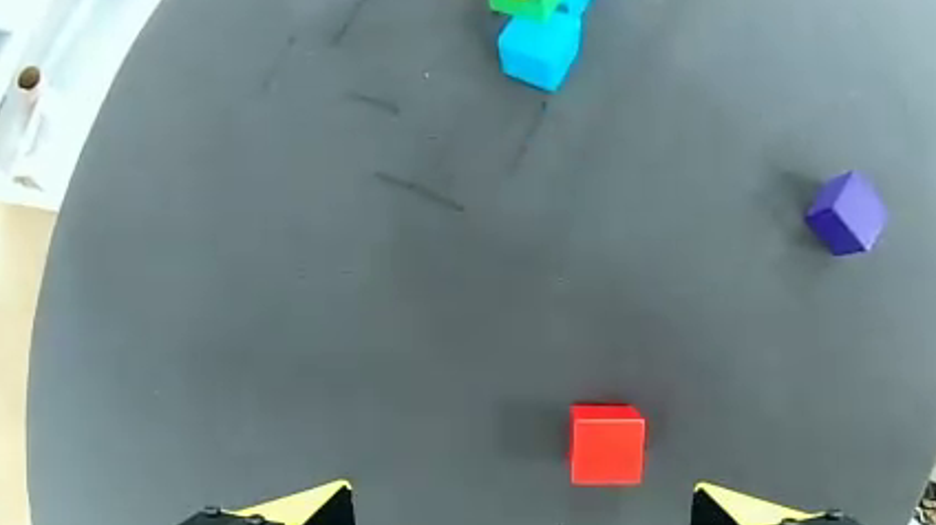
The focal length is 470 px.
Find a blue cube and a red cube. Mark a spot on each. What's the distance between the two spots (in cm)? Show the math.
Blue cube: pixel (535, 47), depth ≈ 18.5 cm
Red cube: pixel (610, 433), depth ≈ 18.9 cm
Gap across the image ≈ 17.5 cm
Depth gap = 18.9 − 18.5 = 0.4 cm
Straight-line distance = √(gap across the image² + depth gap²) = √(17.5² + 0.4²) = 17.5 cm
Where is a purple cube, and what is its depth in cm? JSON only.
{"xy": [844, 217], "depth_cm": 18.0}
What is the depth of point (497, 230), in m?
0.217
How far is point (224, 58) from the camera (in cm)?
22.2
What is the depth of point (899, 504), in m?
0.209
